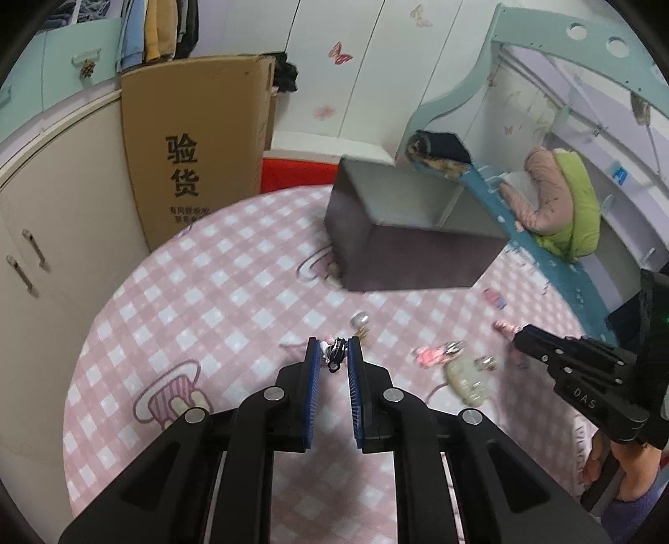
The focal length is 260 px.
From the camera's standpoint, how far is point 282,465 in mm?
110

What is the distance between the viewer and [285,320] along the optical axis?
0.557ft

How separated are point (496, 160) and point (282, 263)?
1965 mm

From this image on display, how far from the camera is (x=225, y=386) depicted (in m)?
0.131

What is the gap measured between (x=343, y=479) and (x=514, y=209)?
158.2 cm

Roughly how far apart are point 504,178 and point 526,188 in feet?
0.520

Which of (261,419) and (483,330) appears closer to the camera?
(261,419)

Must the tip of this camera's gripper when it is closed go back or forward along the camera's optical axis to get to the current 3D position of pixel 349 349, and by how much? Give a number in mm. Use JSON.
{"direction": "back", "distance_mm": 18}

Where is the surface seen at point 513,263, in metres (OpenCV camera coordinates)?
(0.242, -0.023, 0.294)

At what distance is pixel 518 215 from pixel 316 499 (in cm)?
156.8

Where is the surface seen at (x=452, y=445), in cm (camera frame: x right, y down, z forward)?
(3.5, 4.9, 6.0)

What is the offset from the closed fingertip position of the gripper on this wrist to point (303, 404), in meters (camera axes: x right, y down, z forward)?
(-0.010, 0.006, -0.053)

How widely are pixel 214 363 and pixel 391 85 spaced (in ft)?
5.000

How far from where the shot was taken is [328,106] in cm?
118.2

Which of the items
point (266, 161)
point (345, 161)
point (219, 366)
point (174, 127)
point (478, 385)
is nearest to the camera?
point (219, 366)

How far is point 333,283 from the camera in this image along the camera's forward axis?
0.201 m

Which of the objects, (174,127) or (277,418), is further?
(174,127)

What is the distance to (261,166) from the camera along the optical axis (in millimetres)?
1004

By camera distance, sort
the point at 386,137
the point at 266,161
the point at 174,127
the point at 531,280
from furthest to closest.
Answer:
the point at 386,137, the point at 266,161, the point at 174,127, the point at 531,280

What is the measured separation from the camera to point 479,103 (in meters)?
1.152

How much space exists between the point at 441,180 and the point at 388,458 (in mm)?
243

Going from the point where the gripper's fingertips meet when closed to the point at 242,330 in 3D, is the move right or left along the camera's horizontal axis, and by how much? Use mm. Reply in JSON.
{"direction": "left", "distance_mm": 60}

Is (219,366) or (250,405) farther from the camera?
(219,366)

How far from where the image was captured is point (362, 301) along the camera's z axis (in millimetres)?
195

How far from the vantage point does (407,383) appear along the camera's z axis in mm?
159

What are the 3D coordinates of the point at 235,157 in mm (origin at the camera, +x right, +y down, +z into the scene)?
(-297, -362, 664)

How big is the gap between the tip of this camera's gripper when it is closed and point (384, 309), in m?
0.076
